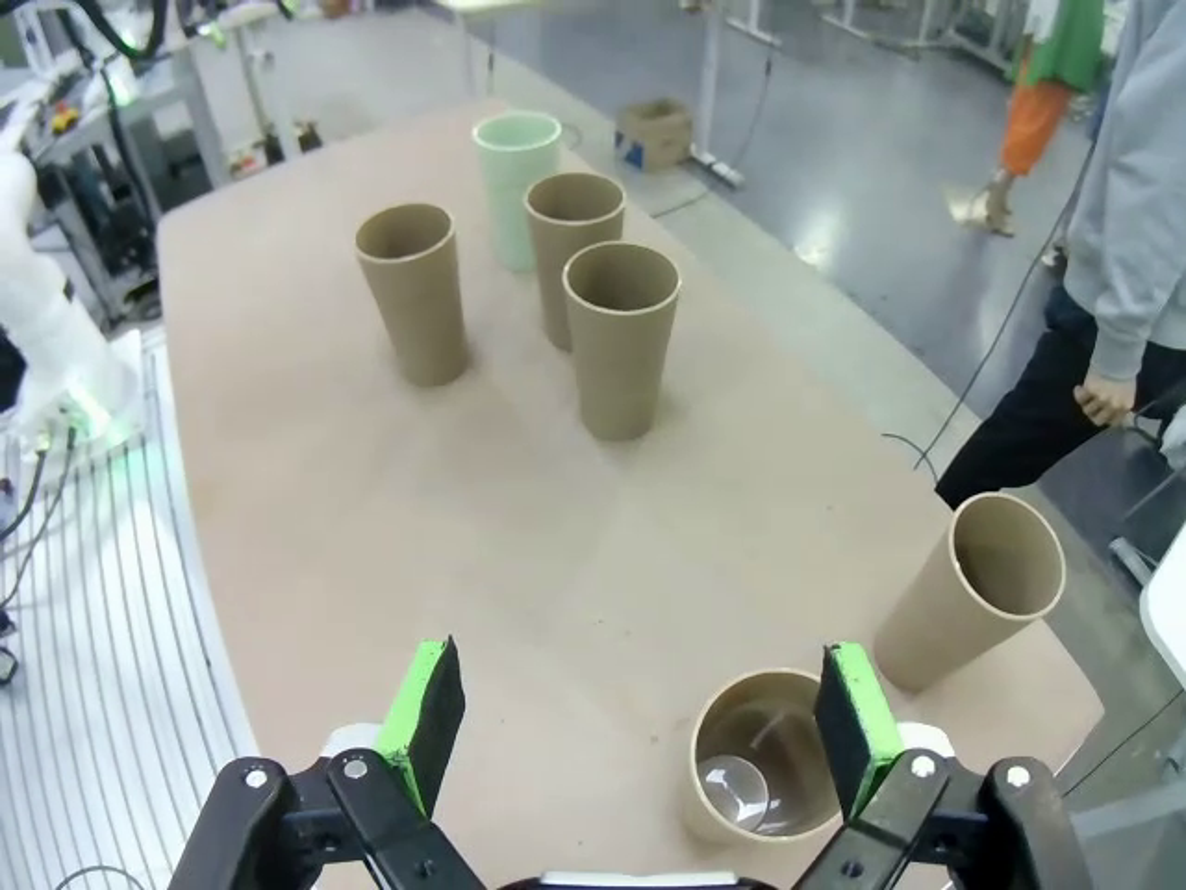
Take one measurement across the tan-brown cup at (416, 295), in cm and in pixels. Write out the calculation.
Real span ≈ 7.4 cm
Edge pixels: (374, 300), (459, 290)
Span in pixels = sqrt((459 - 374)^2 + (300 - 290)^2) = 86 px
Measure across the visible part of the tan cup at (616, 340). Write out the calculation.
Real span ≈ 7.4 cm
Edge pixels: (574, 346), (670, 334)
Span in pixels = sqrt((670 - 574)^2 + (346 - 334)^2) = 97 px
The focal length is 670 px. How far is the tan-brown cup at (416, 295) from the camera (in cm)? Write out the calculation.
Depth = focal length * real span / span in pixels = 670 * 7.4 / 86 = 57.7 cm
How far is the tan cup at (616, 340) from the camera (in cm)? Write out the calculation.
Depth = focal length * real span / span in pixels = 670 * 7.4 / 97 = 51.1 cm
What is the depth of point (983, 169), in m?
2.72
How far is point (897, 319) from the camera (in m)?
2.04
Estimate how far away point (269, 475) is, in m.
0.58
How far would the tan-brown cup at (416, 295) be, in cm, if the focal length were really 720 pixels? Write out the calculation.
Depth = focal length * real span / span in pixels = 720 * 7.4 / 86 = 62.0 cm
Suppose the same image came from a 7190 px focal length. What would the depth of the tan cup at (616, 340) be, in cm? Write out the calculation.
Depth = focal length * real span / span in pixels = 7190 * 7.4 / 97 = 548.5 cm
